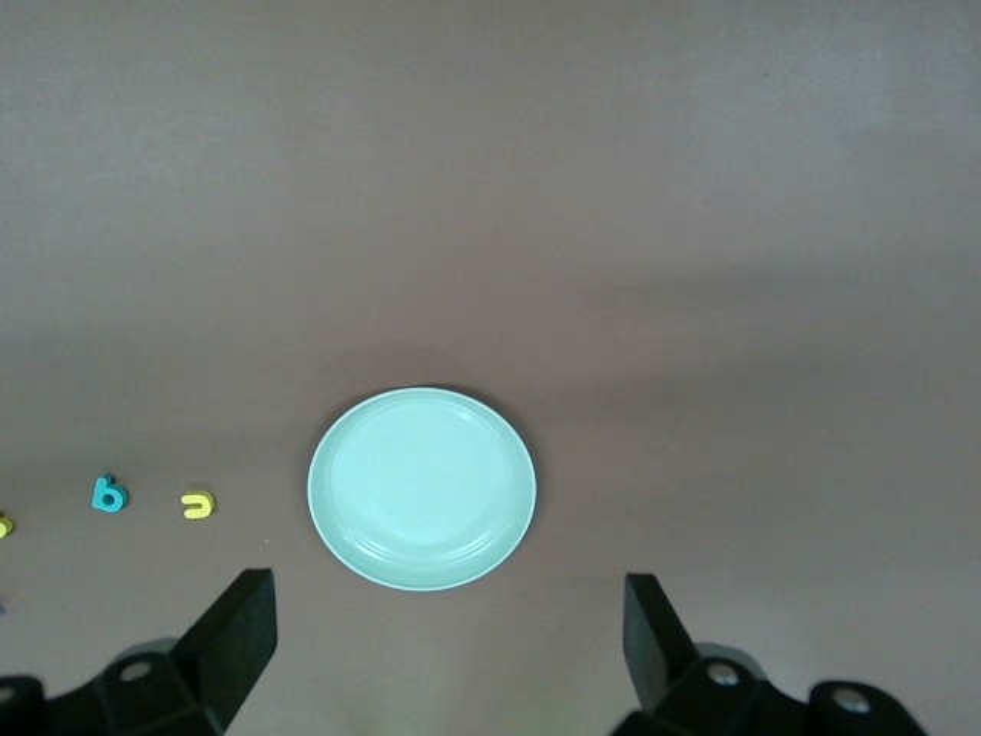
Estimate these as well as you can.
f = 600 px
[request] left/right distance from the fingertips to the green plate at (422, 486)
Give it in mm.
[reply] 51 mm to the left
